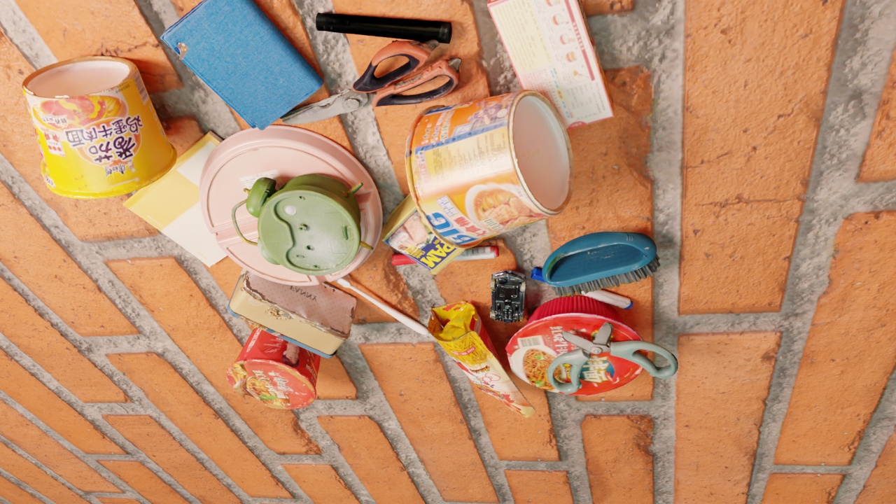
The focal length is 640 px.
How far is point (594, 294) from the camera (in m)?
0.854
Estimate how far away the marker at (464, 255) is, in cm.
84.9
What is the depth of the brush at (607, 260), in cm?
78.9
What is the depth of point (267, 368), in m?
0.943
